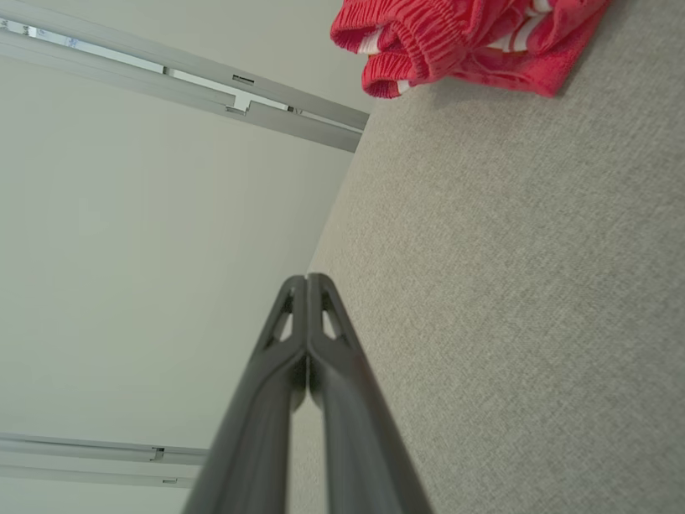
Could you estimate how far the surface at x=600, y=225 is from the camera? Reply in plain English. Answer: In camera coordinates, the surface at x=600, y=225 has a depth of 17.1 centimetres.
Depth of the surface at x=606, y=355 from the viewer? Reply in plain English. Answer: The z-distance from the camera to the surface at x=606, y=355 is 16.1 centimetres.
For the surface at x=643, y=485 and the surface at x=85, y=447, whose distance to the camera is larger? Reply in plain English. Answer: In terms of distance to the camera, between the surface at x=643, y=485 and the surface at x=85, y=447 the larger belongs to the surface at x=85, y=447.
Measure the straight-line distance from the surface at x=606, y=355 to the surface at x=85, y=447. Reply in plain English. Answer: Between the surface at x=606, y=355 and the surface at x=85, y=447, the distance is 128.2 centimetres.
The surface at x=517, y=160 closer than the surface at x=208, y=20? Return a boolean. Answer: True
Find the distance between the surface at x=291, y=45 and the camera. Reply in plain English. Answer: Along the camera's viewing axis, the surface at x=291, y=45 is 64.5 centimetres out.
